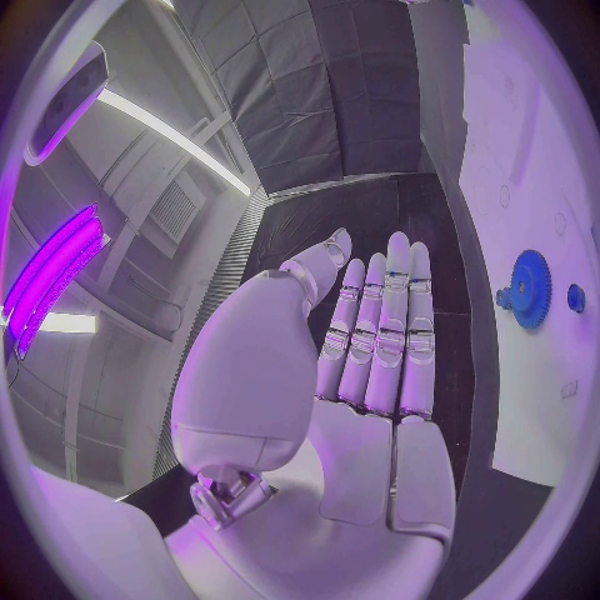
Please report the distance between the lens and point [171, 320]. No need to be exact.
145 cm
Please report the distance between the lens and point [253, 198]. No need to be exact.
178 cm
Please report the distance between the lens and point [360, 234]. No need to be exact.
97 cm
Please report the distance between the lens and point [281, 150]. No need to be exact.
103 cm
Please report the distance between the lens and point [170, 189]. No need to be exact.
133 cm
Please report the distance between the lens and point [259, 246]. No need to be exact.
132 cm
